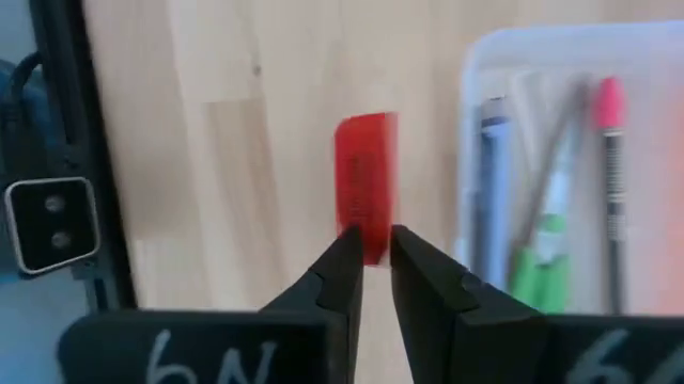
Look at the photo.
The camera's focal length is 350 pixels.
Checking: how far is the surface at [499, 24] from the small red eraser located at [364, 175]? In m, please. Approximately 0.138 m
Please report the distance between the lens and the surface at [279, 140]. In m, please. Approximately 0.196 m
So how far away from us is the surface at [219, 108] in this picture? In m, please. Approximately 0.196 m
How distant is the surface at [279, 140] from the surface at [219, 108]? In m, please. Approximately 0.038 m
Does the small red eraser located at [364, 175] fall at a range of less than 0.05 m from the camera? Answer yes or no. No
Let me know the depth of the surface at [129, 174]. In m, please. Approximately 0.202 m
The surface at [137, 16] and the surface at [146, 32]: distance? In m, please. Approximately 0.010 m
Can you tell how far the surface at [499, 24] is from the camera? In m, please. Approximately 0.185 m
